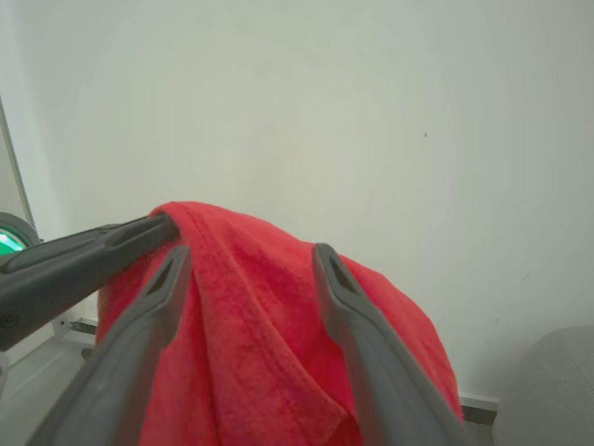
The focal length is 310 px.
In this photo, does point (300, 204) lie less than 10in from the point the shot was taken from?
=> no
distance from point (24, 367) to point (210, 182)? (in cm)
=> 72.8
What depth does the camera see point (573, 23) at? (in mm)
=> 431
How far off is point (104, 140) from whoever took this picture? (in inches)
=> 26.5
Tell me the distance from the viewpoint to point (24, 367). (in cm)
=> 69.2
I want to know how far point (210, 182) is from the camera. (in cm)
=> 63.1
